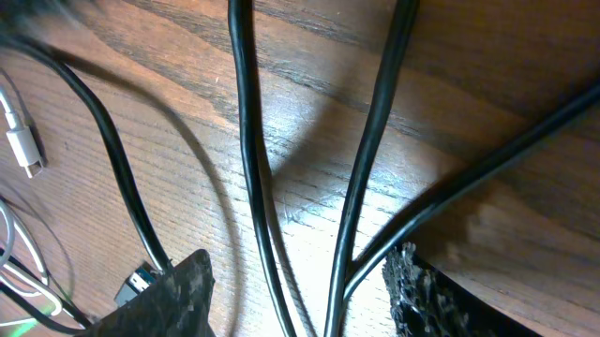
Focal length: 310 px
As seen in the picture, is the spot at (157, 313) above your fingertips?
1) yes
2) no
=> 2) no
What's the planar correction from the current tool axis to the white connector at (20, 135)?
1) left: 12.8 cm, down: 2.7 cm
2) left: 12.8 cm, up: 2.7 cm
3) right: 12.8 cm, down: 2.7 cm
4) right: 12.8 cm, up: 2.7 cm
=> 2) left: 12.8 cm, up: 2.7 cm
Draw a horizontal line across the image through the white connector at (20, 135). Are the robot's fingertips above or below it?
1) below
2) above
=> 1) below
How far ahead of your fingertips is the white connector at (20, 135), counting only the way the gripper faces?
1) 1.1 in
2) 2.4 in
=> 2) 2.4 in
